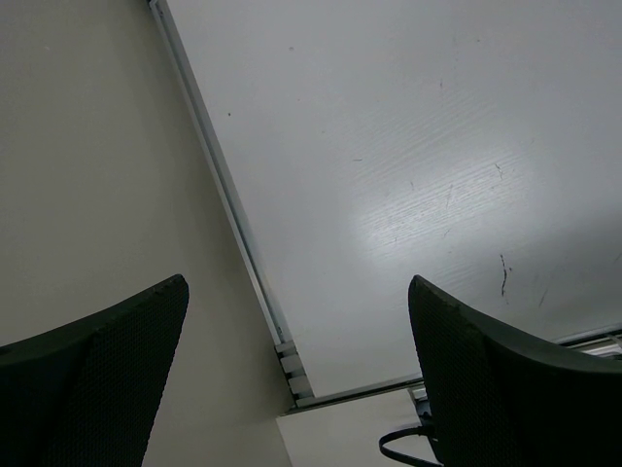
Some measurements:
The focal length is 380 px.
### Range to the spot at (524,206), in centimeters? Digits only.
35.9

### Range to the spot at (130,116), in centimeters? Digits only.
50.8

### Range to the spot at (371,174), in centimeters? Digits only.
43.2

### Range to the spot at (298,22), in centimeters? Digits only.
46.7

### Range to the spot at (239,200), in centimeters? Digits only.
54.9

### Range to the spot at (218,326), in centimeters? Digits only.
48.4

